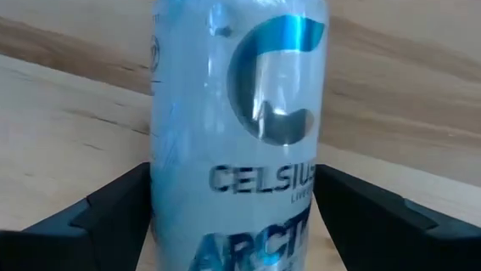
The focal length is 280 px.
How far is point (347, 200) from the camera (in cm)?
8.4
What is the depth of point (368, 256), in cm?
7.5
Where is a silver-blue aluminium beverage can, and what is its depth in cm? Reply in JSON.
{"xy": [235, 135], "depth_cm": 7.4}
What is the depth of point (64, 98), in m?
0.131
